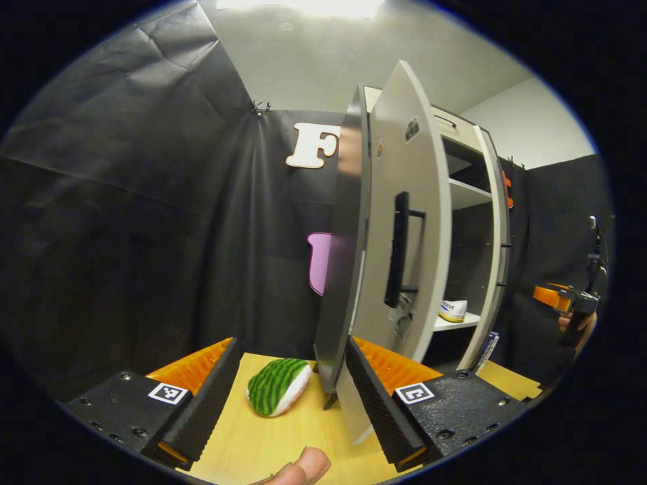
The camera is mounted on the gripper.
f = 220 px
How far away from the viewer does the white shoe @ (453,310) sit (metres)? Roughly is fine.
0.52

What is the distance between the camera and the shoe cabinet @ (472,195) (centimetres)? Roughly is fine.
61

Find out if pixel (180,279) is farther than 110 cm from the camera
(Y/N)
N

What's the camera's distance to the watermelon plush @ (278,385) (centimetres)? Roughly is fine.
43

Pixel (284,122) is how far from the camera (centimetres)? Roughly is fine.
101

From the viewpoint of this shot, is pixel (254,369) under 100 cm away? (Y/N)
Y

